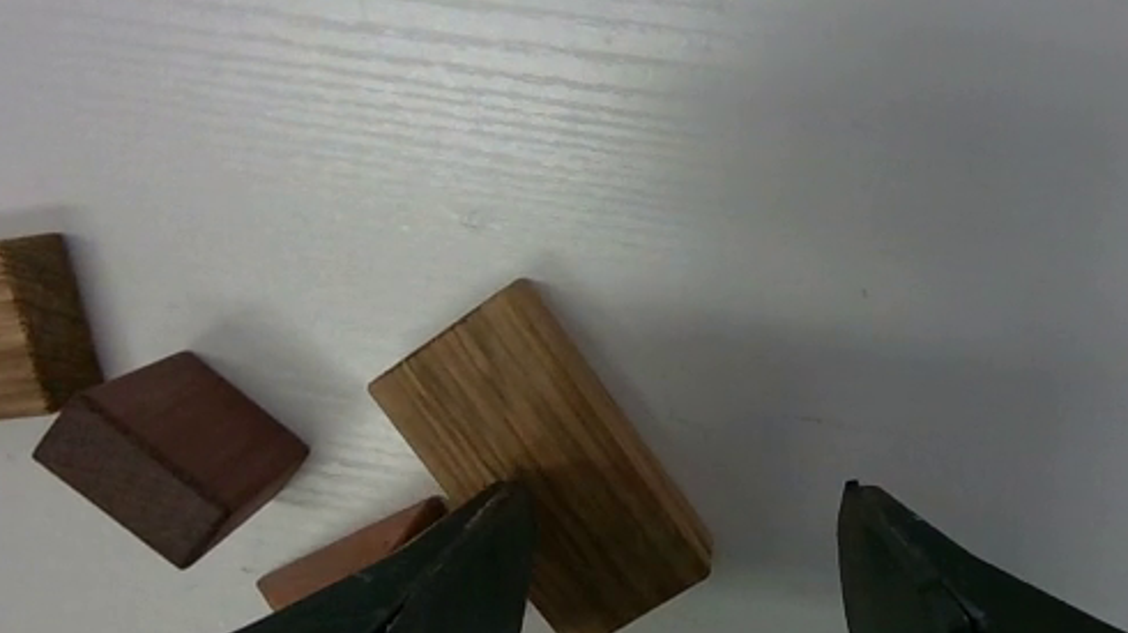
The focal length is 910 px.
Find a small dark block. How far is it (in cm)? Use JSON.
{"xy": [164, 447], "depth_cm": 13.9}
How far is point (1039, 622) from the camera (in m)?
0.085
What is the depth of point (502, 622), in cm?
13.0
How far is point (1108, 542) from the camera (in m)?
0.165
